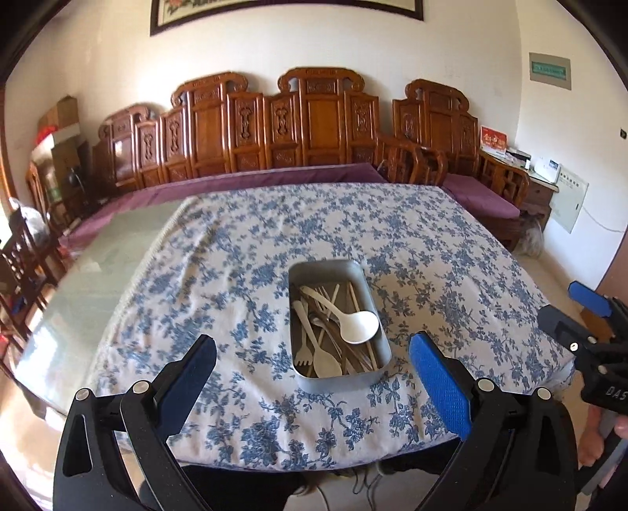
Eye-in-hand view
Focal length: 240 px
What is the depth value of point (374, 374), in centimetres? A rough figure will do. 26
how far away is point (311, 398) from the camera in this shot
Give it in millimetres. 281
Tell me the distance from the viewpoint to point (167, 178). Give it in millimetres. 1312
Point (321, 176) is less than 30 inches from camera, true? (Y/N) N.
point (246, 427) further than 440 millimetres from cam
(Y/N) N.
